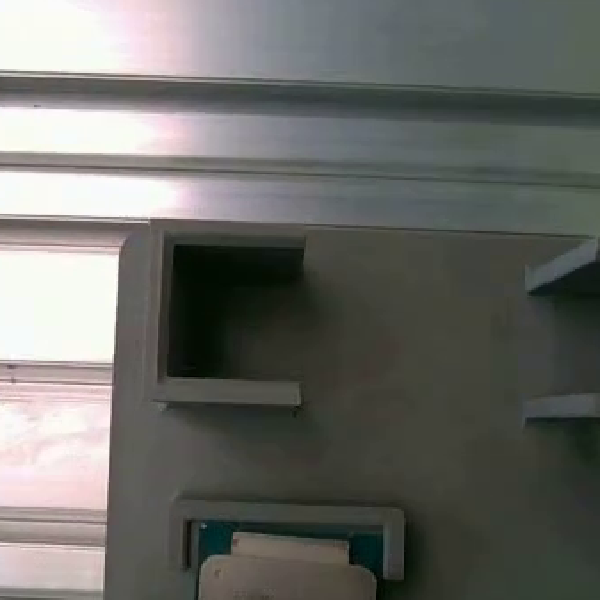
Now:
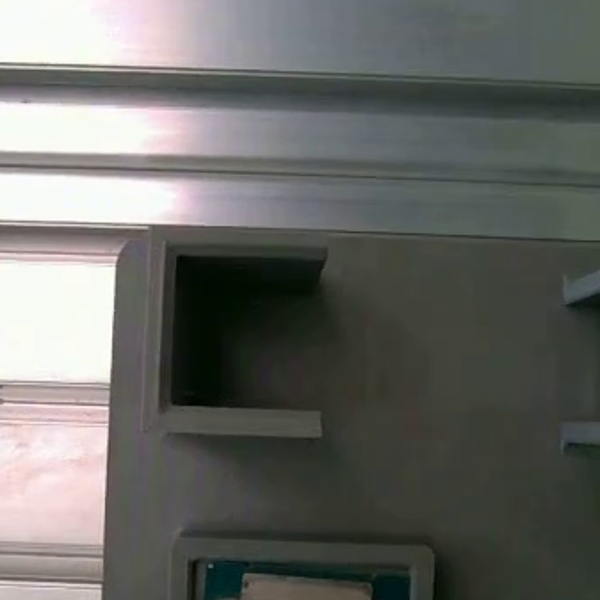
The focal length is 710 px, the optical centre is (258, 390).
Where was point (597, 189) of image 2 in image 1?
[558, 187]
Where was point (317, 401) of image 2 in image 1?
[300, 375]
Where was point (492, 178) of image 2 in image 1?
[462, 178]
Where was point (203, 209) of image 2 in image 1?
[199, 204]
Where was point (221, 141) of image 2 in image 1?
[217, 143]
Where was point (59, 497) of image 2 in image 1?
[67, 467]
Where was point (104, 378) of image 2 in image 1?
[107, 358]
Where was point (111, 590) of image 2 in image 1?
[114, 550]
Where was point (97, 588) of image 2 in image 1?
[100, 549]
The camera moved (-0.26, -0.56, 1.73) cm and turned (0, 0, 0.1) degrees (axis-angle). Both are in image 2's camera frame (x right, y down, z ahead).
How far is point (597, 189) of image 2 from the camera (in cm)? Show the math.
Match in image 1: (558, 187)
Lens distortion: small
With the camera's turn undone = (558, 187) rotated by (0, 0, -0.1) degrees = (558, 186)
Shift in x = 558 − 597 = -39 px
Pixels from centre = 558 − 258 = 300 px
Depth = (focal length × move right − pixels from centre × move ahead) ÷ shift = (710 × (-0.26) − 300 × 1.73) ÷ (-39) = (-184.6 − 519) ÷ (-39) = -703.6 ÷ (-39) = 18.0 cm
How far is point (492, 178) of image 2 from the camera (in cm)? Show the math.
Match in image 1: (462, 178)
Lens distortion: small
With the camera's turn undone = (462, 178) rotated by (0, 0, -0.1) degrees = (462, 178)
Shift in x = 462 − 492 = -30 px
Pixels from centre = 462 − 258 = 204 px
Depth = (focal length × move right − pixels from centre × move ahead) ÷ shift = (710 × (-0.26) − 204 × 1.73) ÷ (-30) = (-184.6 − 352.92) ÷ (-30) = -537.52 ÷ (-30) = 17.9 cm
